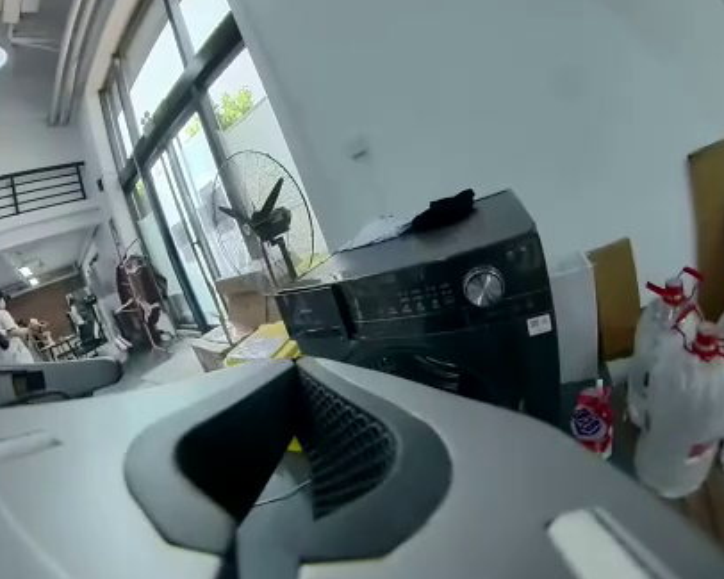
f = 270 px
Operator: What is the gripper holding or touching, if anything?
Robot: The gripper doesn't appear to be holding or touching anything.
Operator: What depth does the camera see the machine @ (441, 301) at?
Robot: Somewhere near 0.50 m.
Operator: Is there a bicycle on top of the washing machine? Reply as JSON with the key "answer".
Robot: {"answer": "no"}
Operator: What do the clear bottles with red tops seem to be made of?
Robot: They seem to be made of clear plastic.
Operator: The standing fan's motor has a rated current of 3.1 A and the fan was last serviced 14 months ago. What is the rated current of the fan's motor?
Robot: 3.1 A
